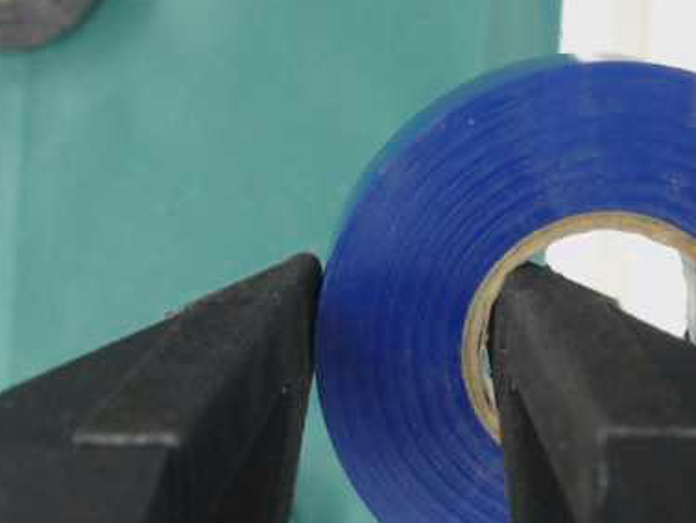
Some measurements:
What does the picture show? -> Two dark gripper fingers are around one side of a roll of blue tape, above a teal and white surface.
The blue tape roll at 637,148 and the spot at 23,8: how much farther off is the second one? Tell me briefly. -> Approximately 19.2 cm.
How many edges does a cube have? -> A cube has twelve edges.
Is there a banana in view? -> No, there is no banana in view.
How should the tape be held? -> Pinch the ring between core and rim.
